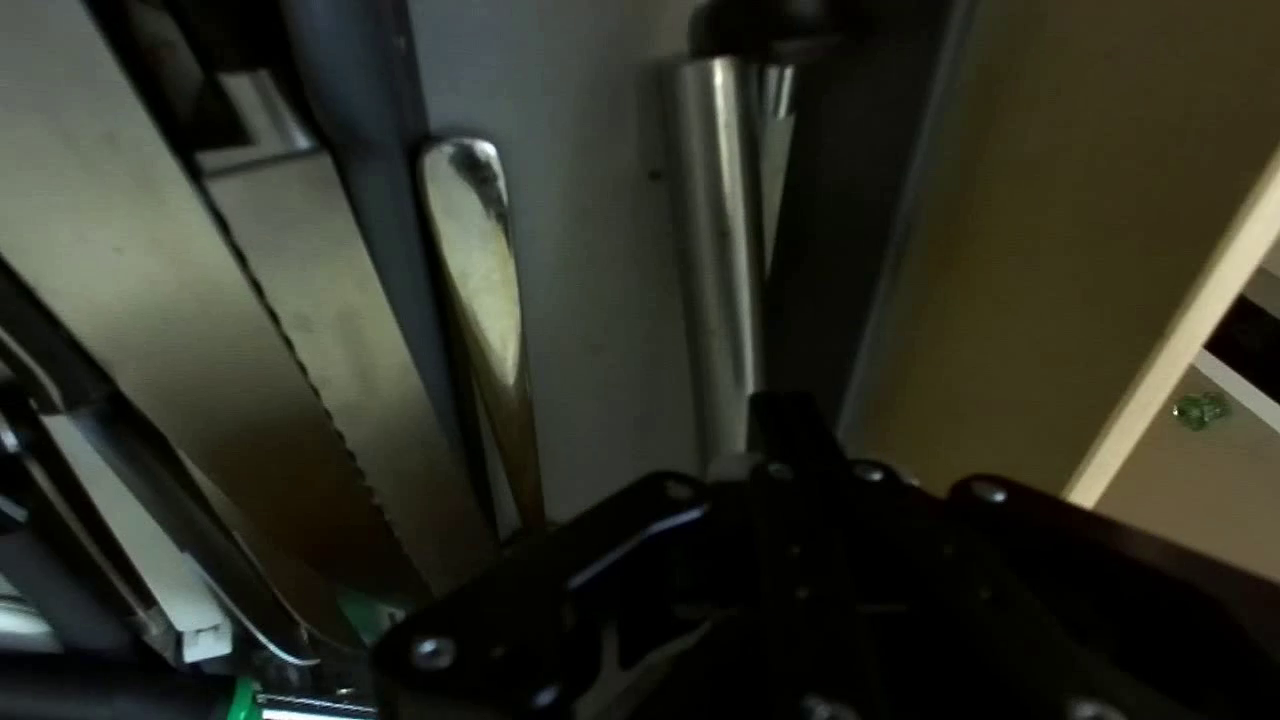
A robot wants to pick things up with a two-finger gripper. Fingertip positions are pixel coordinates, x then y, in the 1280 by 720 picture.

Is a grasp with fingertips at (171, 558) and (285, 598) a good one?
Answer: No

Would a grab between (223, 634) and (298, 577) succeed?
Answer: Yes

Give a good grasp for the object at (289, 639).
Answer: [[162, 578], [260, 540]]

